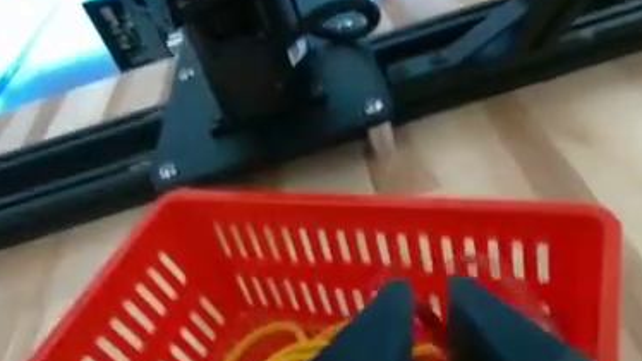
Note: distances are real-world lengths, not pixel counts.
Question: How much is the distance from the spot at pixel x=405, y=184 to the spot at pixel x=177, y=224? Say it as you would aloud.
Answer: one hundred five millimetres

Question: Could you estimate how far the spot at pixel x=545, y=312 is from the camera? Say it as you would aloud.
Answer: one hundred forty-six millimetres

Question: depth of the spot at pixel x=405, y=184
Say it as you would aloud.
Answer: two hundred fifty-five millimetres

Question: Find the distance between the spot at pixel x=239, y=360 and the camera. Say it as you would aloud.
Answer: two hundred two millimetres

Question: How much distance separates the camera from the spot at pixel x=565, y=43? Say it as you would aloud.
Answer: two hundred seventy-four millimetres

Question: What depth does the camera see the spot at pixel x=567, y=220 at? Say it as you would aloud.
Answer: one hundred thirty-seven millimetres

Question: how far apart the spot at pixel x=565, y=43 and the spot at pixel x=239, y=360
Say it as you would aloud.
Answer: two hundred sixteen millimetres

